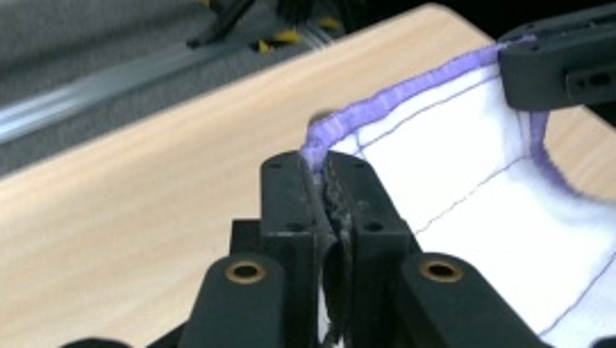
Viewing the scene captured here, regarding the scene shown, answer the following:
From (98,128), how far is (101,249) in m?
0.888

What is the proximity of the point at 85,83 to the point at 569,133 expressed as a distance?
1.036m

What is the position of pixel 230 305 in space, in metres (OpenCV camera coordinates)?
(-0.010, 0.016, 0.062)

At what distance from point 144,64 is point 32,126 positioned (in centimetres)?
31.5

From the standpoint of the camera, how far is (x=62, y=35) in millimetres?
1213

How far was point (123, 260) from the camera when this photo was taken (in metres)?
0.285

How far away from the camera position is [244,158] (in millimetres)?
354

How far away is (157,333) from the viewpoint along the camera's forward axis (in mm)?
266

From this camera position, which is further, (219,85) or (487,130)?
(219,85)

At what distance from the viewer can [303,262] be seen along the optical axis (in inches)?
3.06

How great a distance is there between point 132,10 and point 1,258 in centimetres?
123.2

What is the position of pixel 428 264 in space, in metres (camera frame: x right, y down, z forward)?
(0.017, 0.013, 0.072)

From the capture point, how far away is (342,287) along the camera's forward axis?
0.266 feet

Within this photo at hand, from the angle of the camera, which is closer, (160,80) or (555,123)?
(555,123)

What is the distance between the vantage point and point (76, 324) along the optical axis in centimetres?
25.7

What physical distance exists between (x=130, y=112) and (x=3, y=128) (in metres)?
0.271

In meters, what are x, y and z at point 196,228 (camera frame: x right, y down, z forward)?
(-0.071, 0.034, 0.309)

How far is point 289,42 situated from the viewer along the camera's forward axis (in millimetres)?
1427

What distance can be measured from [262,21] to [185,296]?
1270 mm

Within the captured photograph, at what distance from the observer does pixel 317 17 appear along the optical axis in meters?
1.504

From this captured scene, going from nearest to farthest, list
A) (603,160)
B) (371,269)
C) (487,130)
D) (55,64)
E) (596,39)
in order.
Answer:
(371,269) → (596,39) → (487,130) → (603,160) → (55,64)

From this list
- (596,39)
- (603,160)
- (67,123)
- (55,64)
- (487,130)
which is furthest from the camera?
(55,64)

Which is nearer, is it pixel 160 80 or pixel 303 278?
pixel 303 278
